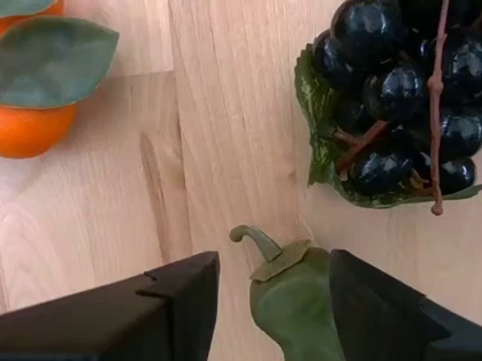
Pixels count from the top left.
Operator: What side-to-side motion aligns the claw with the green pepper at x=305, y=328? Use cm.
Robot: right 1.4 cm
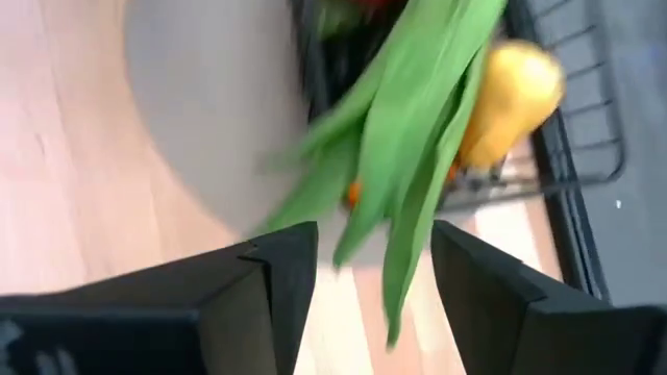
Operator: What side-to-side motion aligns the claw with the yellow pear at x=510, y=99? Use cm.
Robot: right 12.2 cm
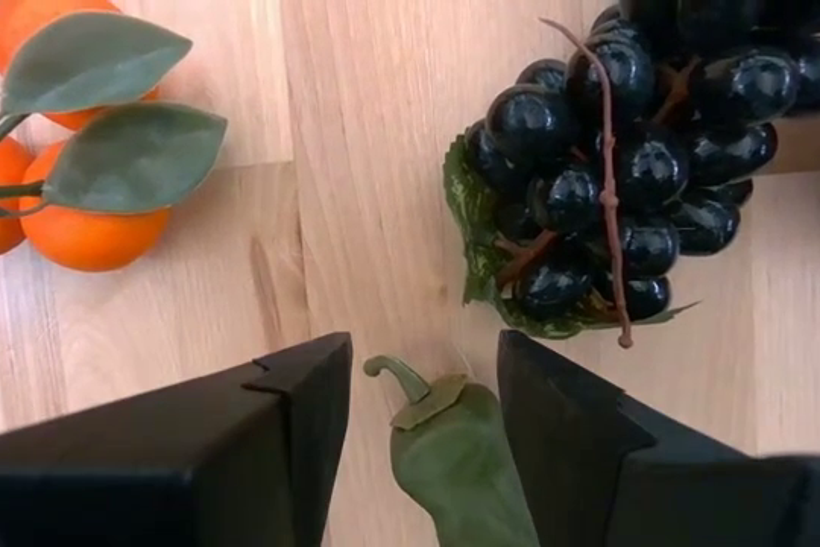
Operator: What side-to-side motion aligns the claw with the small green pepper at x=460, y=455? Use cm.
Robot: right 1.3 cm
